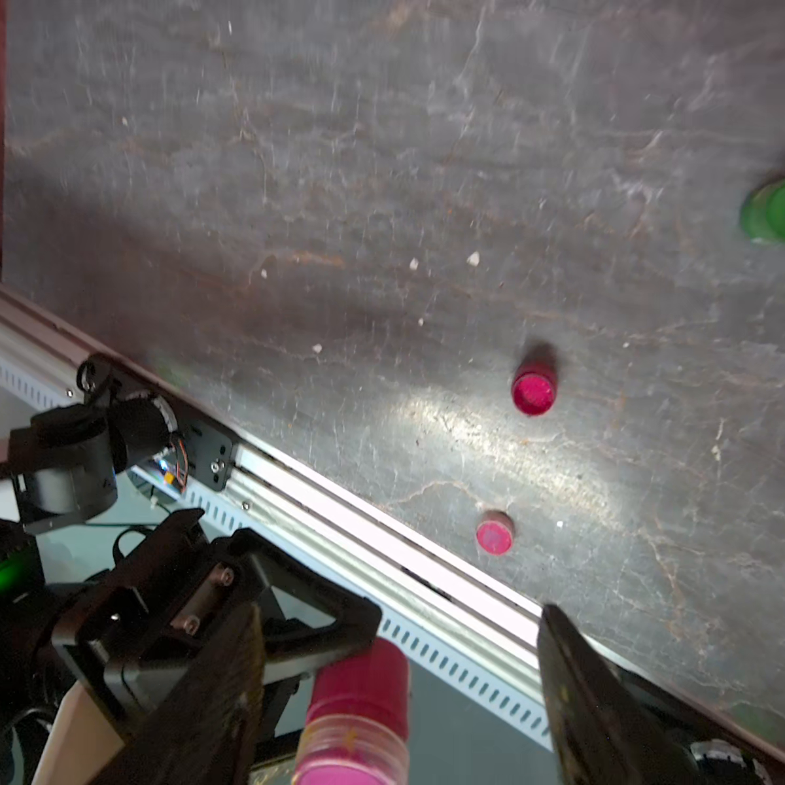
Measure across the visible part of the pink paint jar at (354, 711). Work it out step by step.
Real span ≈ 3.1 cm
Edge pixels: (307, 711), (407, 712)
Span in the image = √((407 - 307)² + (712 - 711)²) = 100 px
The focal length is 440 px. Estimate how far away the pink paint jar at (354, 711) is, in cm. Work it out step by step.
Depth = focal length × real span / span in the image = 440 × 3.1 / 100 = 13.6 cm
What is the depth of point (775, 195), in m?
0.245
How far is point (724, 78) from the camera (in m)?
0.266
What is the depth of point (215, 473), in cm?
47.3
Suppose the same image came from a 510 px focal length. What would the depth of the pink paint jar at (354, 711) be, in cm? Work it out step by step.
Depth = focal length × real span / span in the image = 510 × 3.1 / 100 = 15.8 cm
